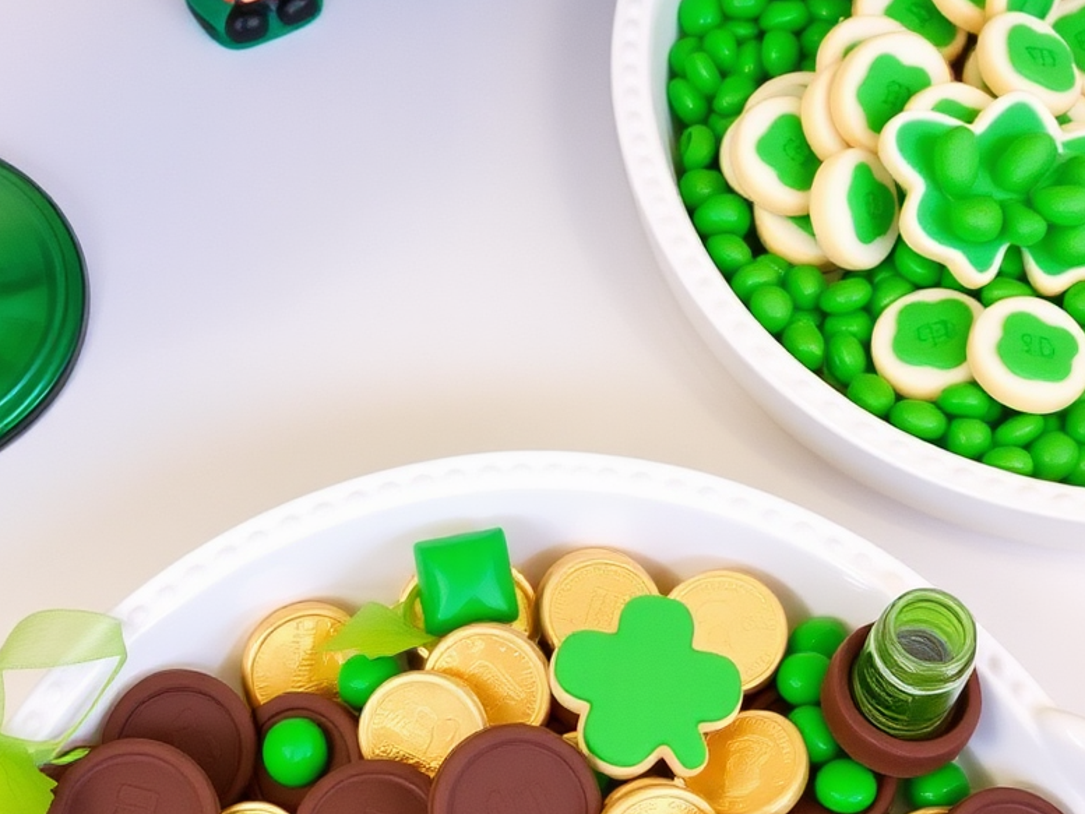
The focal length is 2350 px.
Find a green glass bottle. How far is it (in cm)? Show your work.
Pixel: (915, 663)
Edges: (886, 730), (944, 595)
Size in pixels = sqrt((944 - 886)**2 + (730 - 595)**2) = 147 px
Actual size ~ 3.4 cm
Distance = focal length * actual size / size in pixels = 2350 * 3.4 / 147 = 54.4 cm
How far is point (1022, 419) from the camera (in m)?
0.620
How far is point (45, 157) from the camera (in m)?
0.688
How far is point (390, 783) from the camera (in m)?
0.562
